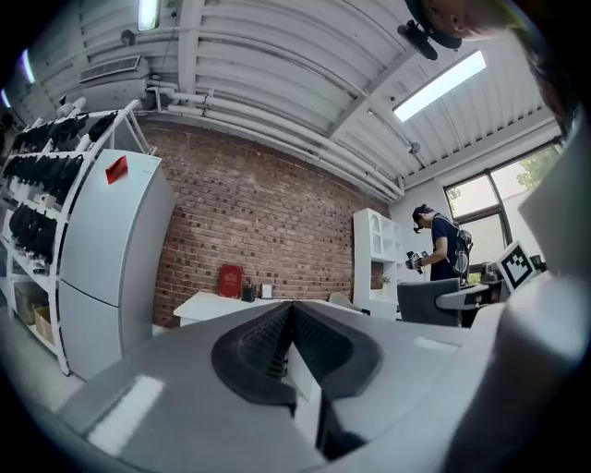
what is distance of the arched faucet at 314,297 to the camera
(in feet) arched faucet not visible
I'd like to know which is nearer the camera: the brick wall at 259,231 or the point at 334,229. brick wall at 259,231
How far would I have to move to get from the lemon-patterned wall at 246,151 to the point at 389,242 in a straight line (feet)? can't see any lemon-patterned wall
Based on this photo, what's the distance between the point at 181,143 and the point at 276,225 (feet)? 4.9
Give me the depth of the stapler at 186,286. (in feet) stapler not found
